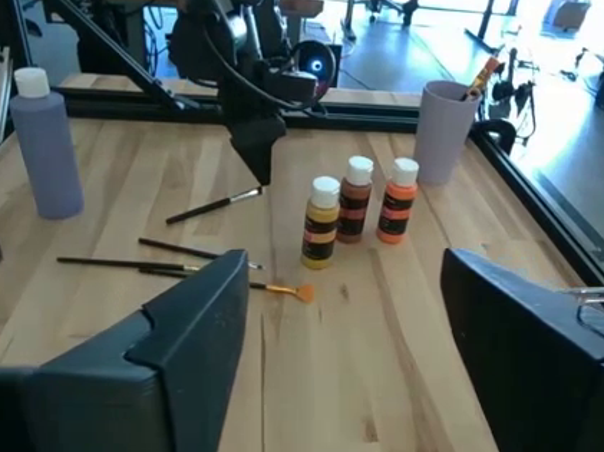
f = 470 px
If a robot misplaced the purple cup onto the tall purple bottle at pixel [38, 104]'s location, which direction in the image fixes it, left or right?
Right.
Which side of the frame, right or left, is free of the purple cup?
Left.
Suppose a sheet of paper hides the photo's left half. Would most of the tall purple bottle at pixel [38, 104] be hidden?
Yes.
